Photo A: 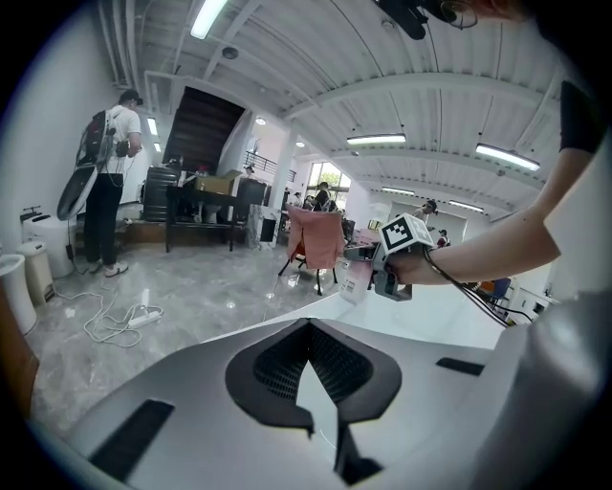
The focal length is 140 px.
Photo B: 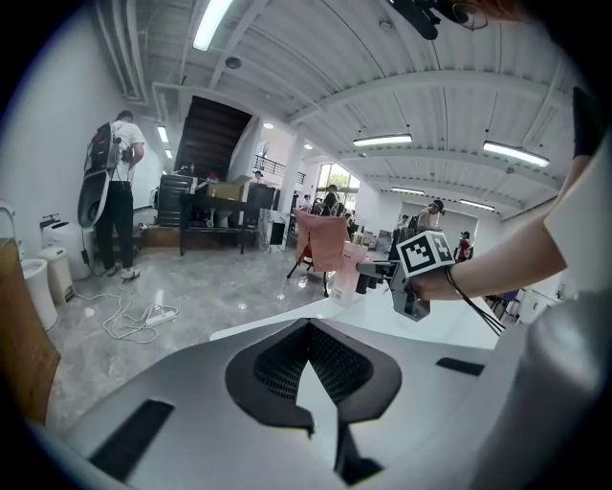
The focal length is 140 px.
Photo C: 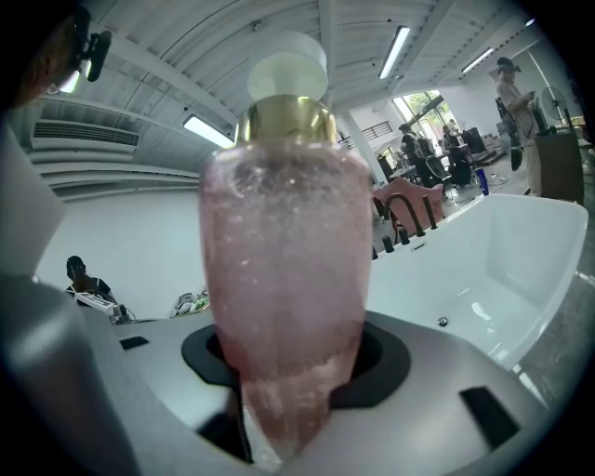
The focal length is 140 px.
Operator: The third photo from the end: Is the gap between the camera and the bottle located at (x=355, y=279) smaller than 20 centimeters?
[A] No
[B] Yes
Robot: [A] No
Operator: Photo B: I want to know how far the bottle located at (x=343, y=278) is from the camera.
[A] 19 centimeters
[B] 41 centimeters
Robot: [B] 41 centimeters
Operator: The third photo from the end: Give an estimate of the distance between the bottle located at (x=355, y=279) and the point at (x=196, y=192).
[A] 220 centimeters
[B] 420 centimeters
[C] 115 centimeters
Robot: [A] 220 centimeters
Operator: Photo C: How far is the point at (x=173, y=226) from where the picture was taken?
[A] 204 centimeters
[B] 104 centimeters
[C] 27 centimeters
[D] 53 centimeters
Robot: [A] 204 centimeters
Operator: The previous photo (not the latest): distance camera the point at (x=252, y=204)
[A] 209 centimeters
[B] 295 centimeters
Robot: [B] 295 centimeters
